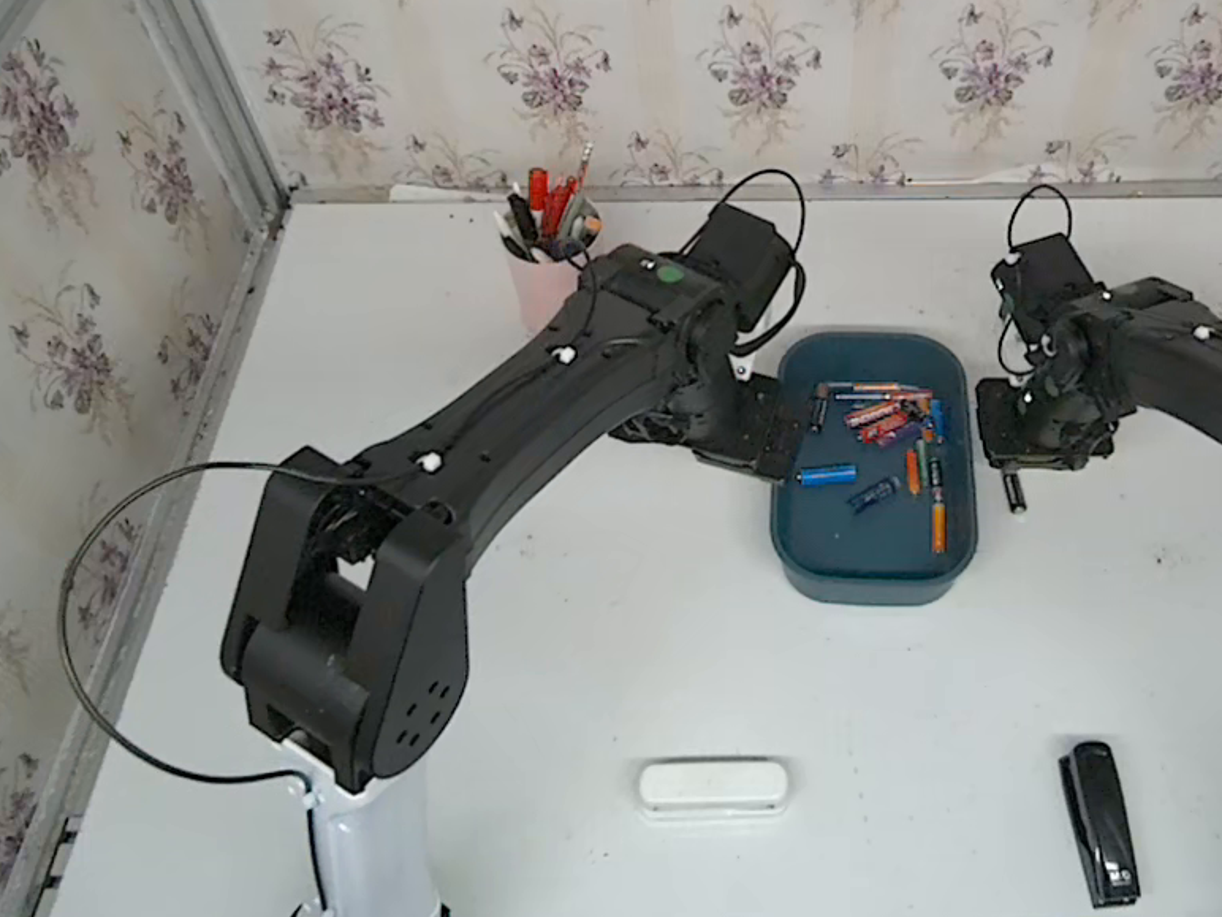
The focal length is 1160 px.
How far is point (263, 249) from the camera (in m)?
1.236
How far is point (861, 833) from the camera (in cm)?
82.7
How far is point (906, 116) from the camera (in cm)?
120.6
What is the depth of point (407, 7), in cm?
110.0
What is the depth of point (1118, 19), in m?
1.135
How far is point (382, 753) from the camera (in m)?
0.492
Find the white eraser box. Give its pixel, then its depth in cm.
(694, 786), 80.9 cm
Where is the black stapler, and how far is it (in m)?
(1097, 806), 0.807 m
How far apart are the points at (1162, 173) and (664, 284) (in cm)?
78.8
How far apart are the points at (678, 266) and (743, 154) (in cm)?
58.5
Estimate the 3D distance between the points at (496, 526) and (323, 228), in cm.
79.0
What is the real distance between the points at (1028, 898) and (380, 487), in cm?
56.0
